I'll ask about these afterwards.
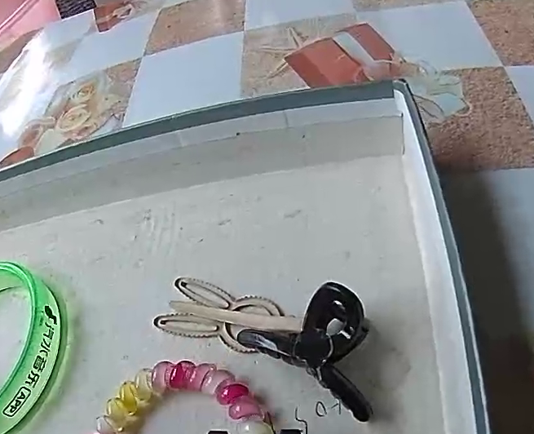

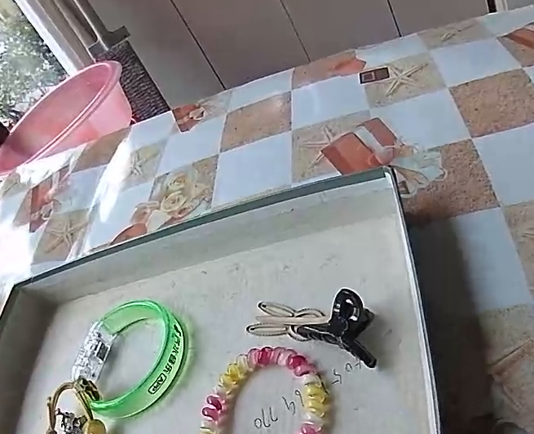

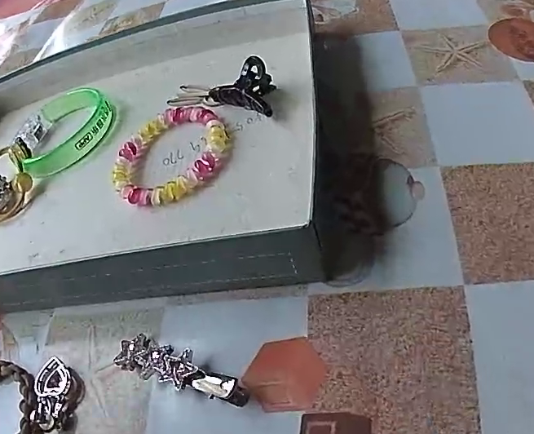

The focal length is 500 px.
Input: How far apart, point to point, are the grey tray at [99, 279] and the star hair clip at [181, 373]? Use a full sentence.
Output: The 3D distance between the grey tray at [99, 279] and the star hair clip at [181, 373] comes to 2.3 inches.
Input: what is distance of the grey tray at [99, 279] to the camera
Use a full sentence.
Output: In camera coordinates, the grey tray at [99, 279] has a depth of 8.3 inches.
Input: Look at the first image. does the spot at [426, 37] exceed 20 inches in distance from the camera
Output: no
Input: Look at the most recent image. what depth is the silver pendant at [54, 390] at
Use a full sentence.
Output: The picture puts the silver pendant at [54, 390] at a depth of 7.9 inches.
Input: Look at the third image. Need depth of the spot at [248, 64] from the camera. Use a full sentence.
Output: From where the picture was taken, the spot at [248, 64] is about 11.0 inches away.
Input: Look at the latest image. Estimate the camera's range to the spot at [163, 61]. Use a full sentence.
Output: The camera is separated from the spot at [163, 61] by 14.1 inches.
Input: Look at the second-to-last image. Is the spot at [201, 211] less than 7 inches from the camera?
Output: no
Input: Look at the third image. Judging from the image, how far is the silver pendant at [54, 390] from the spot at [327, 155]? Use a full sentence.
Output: The vector from the silver pendant at [54, 390] to the spot at [327, 155] has a length of 6.8 inches.
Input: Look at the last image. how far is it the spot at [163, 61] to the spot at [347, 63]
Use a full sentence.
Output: The spot at [163, 61] and the spot at [347, 63] sit about 5.4 inches from each other.
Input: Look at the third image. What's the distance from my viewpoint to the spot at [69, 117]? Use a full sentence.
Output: The spot at [69, 117] appears at a camera distance of 13.6 inches.
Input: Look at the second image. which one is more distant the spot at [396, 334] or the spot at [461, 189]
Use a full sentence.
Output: Of the spot at [396, 334] and the spot at [461, 189], the more remote from the camera is the spot at [461, 189].
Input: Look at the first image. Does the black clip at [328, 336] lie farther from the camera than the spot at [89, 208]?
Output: no
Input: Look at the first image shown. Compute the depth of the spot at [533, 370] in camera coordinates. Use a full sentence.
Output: The spot at [533, 370] is at a depth of 5.1 inches.
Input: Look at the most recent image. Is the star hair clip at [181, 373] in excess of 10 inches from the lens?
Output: no
